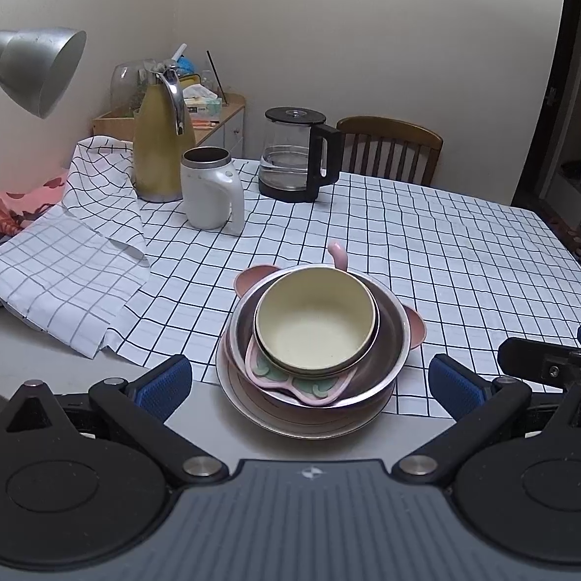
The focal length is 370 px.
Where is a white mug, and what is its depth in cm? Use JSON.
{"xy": [212, 189], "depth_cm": 59.5}
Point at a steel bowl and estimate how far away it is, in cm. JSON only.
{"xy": [382, 364], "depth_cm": 34.3}
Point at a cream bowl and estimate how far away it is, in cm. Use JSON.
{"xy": [316, 320], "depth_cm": 38.2}
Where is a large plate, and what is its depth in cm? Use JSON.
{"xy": [286, 419], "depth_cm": 34.0}
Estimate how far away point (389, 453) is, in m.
0.350
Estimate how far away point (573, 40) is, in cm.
216.1
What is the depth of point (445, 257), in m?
0.674
